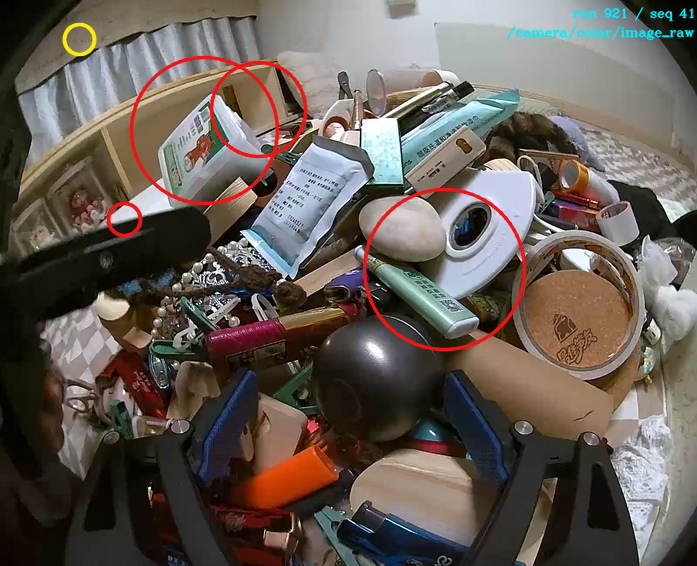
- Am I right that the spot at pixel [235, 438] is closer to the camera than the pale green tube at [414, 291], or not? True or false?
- True.
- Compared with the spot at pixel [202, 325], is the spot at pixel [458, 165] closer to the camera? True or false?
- False.
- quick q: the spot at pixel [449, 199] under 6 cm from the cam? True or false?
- False.
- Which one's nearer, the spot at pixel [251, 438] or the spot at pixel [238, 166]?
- The spot at pixel [251, 438].
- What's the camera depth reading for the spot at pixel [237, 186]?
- 18 cm.
